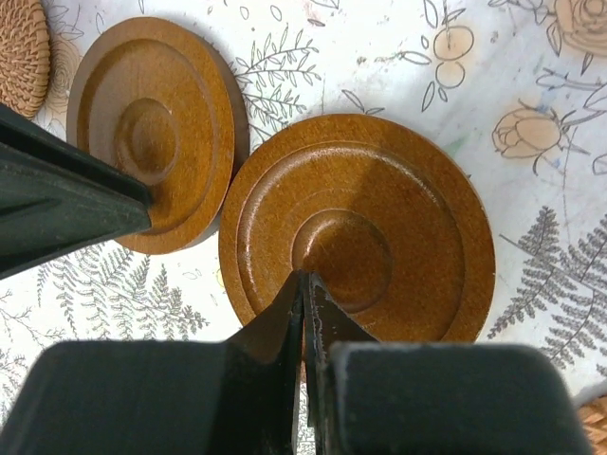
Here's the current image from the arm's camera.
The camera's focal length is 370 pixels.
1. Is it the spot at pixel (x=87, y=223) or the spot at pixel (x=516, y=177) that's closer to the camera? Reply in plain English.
Closer: the spot at pixel (x=516, y=177)
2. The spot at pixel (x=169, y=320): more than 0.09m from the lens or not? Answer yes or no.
Yes
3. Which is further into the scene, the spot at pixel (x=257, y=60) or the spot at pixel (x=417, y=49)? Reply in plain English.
The more distant is the spot at pixel (x=257, y=60).
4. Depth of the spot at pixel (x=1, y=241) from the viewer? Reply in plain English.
I'd say 0.146m.
